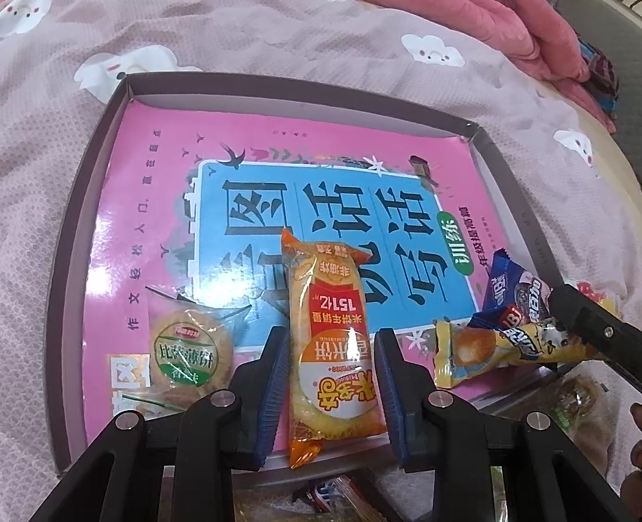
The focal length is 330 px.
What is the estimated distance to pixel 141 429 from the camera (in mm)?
65

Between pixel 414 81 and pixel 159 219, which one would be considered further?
pixel 414 81

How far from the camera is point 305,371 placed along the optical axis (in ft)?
0.398

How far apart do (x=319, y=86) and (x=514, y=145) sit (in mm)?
225

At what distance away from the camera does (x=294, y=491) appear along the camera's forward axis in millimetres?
119

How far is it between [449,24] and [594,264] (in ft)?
1.913

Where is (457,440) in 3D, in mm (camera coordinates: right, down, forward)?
(30, 41, 60)

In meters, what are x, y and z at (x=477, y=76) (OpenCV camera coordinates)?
(0.217, -0.259, 0.365)

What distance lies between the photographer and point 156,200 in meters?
0.163

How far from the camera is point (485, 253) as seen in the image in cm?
22.2

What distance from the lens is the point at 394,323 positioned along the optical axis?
172 mm

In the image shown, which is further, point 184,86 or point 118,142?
point 184,86

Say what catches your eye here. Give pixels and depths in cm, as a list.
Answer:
- orange rice-cracker packet [329,345]: 12.8 cm

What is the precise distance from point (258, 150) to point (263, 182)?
1.09 inches

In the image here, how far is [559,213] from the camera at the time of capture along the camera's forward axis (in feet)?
0.916

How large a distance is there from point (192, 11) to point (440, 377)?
39.9 centimetres

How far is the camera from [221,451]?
0.208 feet

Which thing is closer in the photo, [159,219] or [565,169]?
[159,219]
